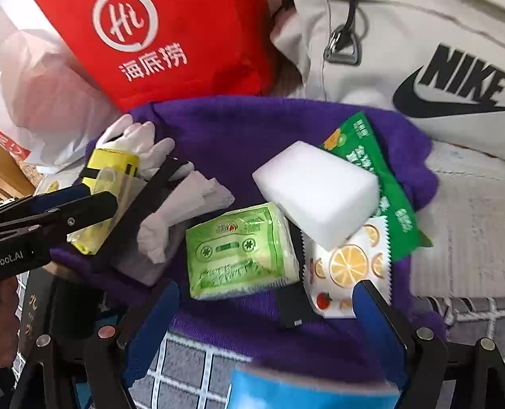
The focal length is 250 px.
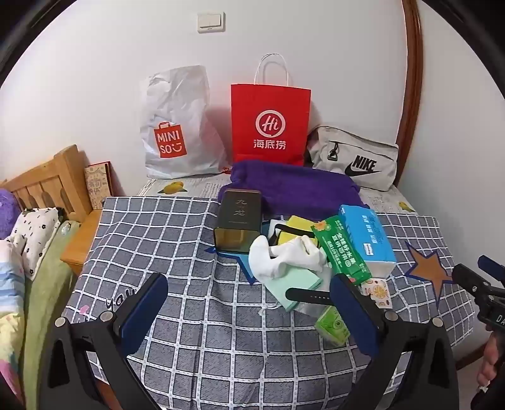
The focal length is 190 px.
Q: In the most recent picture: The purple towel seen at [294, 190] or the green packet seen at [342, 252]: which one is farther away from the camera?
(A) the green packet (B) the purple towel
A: (B)
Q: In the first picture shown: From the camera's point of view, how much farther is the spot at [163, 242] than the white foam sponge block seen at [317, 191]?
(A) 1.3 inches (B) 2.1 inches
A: (A)
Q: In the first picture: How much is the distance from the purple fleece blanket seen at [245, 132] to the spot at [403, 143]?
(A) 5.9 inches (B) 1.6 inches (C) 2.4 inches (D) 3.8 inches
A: (A)
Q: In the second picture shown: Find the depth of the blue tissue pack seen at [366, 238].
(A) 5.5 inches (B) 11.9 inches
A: (B)
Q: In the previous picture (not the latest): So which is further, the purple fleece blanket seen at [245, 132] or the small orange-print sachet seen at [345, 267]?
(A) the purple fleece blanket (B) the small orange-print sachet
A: (A)
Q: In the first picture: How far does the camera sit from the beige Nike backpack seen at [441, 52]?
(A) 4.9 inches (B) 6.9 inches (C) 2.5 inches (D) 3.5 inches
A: (A)
